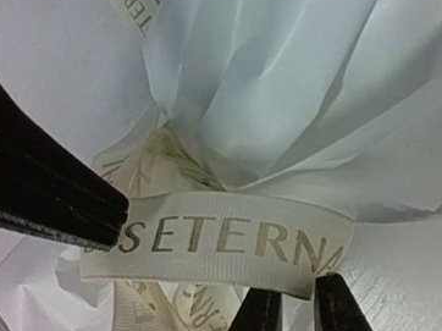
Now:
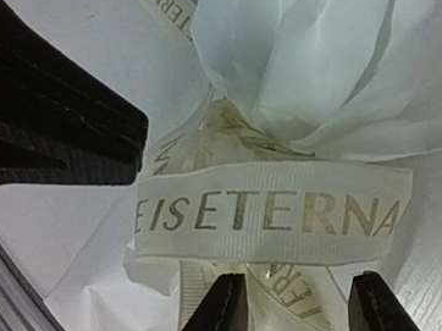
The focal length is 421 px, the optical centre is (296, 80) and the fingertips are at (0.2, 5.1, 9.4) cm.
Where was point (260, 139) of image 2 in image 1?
[197, 173]
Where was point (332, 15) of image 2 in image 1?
[283, 64]
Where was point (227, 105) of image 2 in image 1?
[168, 133]
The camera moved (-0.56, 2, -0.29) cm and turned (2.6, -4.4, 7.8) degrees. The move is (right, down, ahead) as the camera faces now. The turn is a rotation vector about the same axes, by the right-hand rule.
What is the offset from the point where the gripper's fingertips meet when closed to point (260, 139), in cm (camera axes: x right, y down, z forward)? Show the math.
Same point in image 1: (197, 173)
Lens distortion: small
With the camera's turn undone = (197, 173) rotated by (-2.6, 4.4, -7.8) degrees = (244, 202)
Parallax in y = 202 - 139 = 63 px
Pixels from centre = 202 - 80 = 122 px
Depth = (focal length · move down - pixels from centre · move ahead) / parallax = (421 · 2 - 122 · (-0.29)) / 63 = (842 - (-35.38)) / 63 = 877.38 / 63 = 13.9 cm
Right of the camera = (x - centre x) · depth / focal length = (260 - 296) · 13.9 / 421 = -1.2 cm
Down from the camera = (y - centre y) · depth / focal length = (139 - 80) · 13.9 / 421 = 1.9 cm
From the fingertips = (right, down, depth) - fingertips = (-1.2, 1.9, 13.9) - (0.2, 5.1, 9.4) = (-1.4, -3.2, 4.5) cm
Would the fingertips close on that exact spot? no
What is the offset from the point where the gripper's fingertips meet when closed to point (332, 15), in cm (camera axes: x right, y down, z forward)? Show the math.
Same point in image 1: (283, 64)
Lens distortion: small
With the camera's turn undone = (283, 64) rotated by (-2.6, 4.4, -7.8) degrees = (314, 83)
Parallax in y = 83 - 15 = 68 px
Pixels from centre = 83 - 80 = 3 px
Depth = (focal length · move down - pixels from centre · move ahead) / parallax = (421 · 2 - 3 · (-0.29)) / 68 = (842 - (-0.87)) / 68 = 842.87 / 68 = 12.4 cm
Right of the camera = (x - centre x) · depth / focal length = (332 - 296) · 12.4 / 421 = 1.1 cm
Down from the camera = (y - centre y) · depth / focal length = (15 - 80) · 12.4 / 421 = -1.9 cm
From the fingertips = (right, down, depth) - fingertips = (1.1, -1.9, 12.4) - (0.2, 5.1, 9.4) = (0.9, -7.0, 3.0) cm
Would the fingertips close on that exact spot? no
